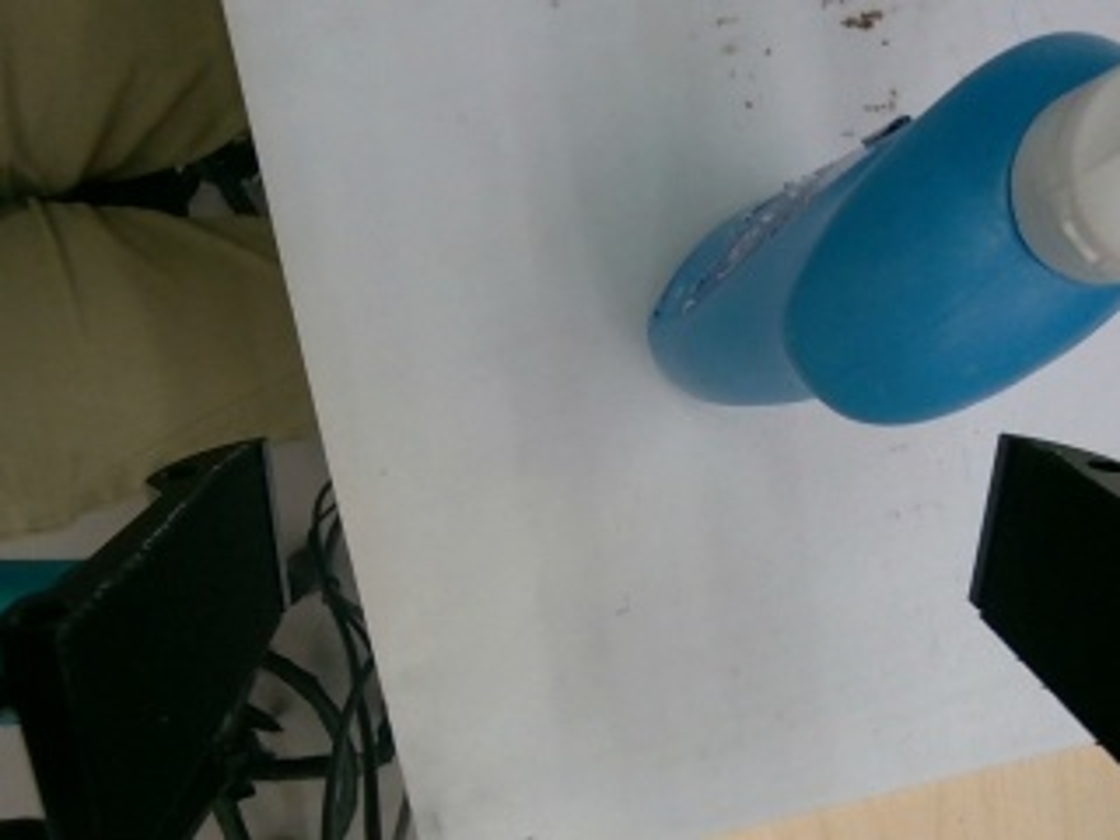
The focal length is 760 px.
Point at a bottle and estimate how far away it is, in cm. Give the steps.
Pixel: (929, 267)
Edge pixels: (921, 119), (1062, 349)
Apparent size = √((1062 − 921)² + (349 − 119)²) = 270 px
Physical size ≈ 4.6 cm
Distance = focal length × physical size ÷ apparent size = 760 × 4.6 ÷ 270 = 12.9 cm
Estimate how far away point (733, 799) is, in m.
0.315
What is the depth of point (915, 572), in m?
0.313
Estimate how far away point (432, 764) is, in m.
0.303
